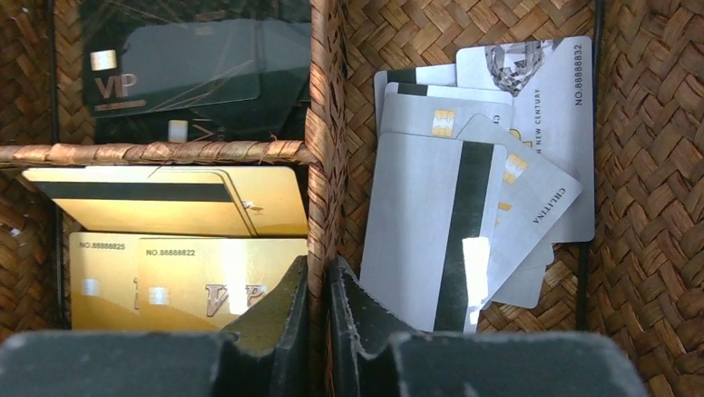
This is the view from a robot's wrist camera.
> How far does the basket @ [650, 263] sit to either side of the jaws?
110 mm to the right
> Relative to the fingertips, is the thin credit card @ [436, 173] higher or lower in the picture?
higher
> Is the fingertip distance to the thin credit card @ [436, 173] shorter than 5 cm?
no
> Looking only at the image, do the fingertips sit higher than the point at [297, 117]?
no
